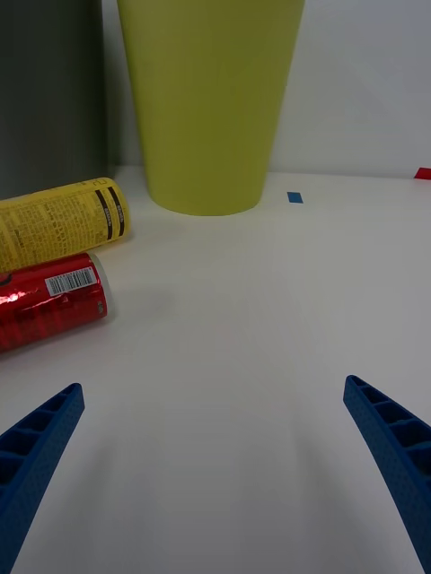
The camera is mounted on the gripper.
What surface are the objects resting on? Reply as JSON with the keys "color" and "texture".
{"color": "white", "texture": "smooth"}

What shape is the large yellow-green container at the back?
It is round and tapers so that it is narrower at the bottom.

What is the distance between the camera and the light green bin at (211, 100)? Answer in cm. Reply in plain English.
34.3 centimeters, roughly.

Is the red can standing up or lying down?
Lying on its side

